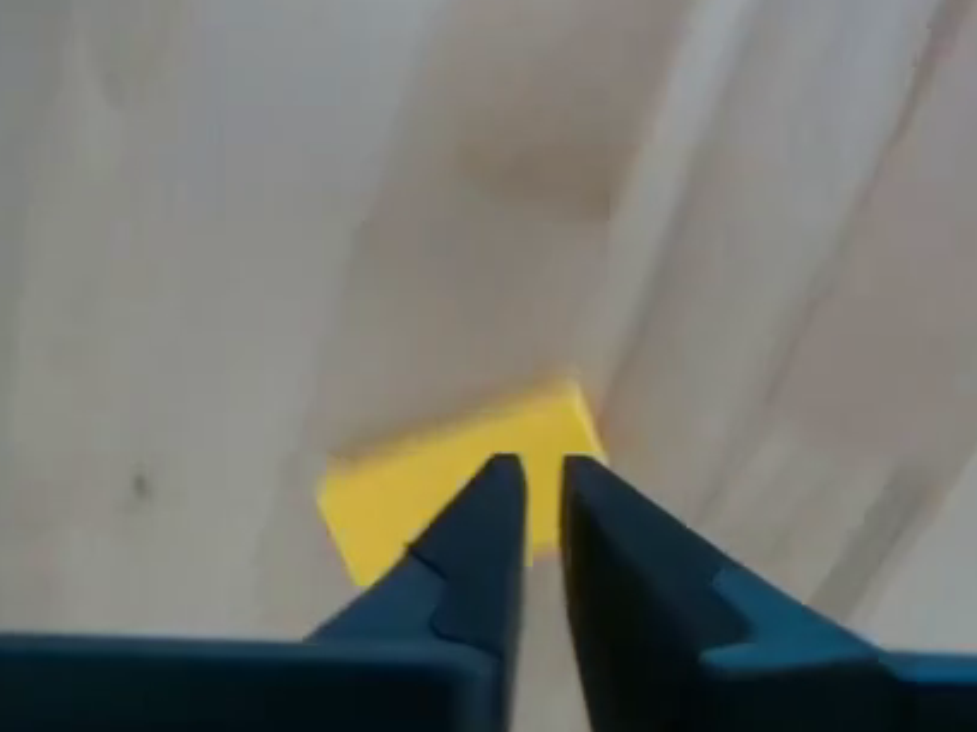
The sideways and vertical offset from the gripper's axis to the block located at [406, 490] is 23mm to the left and 34mm down.
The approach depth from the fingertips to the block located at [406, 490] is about 59mm.
